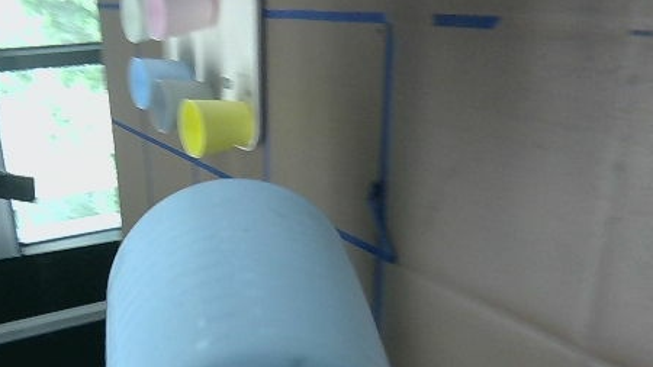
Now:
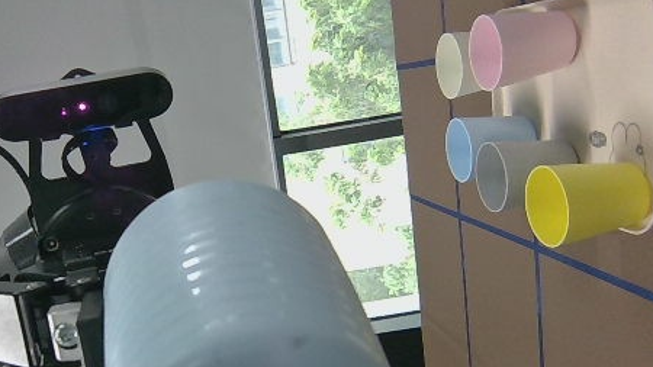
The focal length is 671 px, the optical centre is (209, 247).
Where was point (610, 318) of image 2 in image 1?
hidden
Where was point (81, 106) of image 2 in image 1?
moved
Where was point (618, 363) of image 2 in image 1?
hidden
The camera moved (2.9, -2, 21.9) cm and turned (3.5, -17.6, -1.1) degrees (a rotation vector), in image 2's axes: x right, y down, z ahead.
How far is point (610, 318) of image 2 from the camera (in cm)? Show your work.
Same point in image 1: hidden, so can't triangulate
Depth ~ 70.1 cm
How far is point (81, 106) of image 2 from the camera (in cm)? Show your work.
Same point in image 1: it moved, so can't triangulate
Depth ~ 31.1 cm
